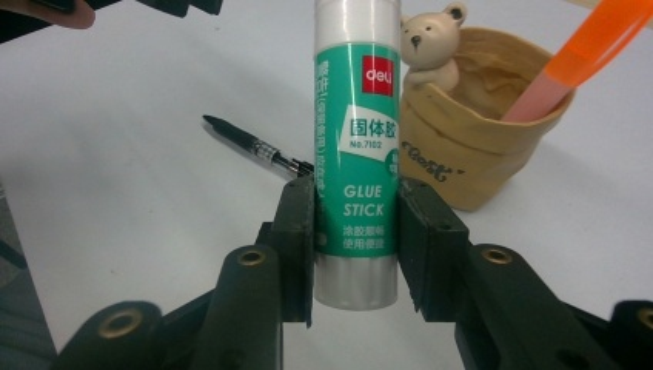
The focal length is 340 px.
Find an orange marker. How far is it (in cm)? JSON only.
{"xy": [618, 19], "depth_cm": 11.2}
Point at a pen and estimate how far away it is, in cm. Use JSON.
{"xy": [296, 167], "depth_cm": 22.0}
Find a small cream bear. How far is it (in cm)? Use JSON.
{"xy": [428, 30], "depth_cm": 14.4}
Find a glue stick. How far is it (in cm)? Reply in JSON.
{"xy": [356, 23], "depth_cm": 7.9}
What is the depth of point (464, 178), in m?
0.177
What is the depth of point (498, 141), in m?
0.150
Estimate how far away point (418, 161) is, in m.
0.191
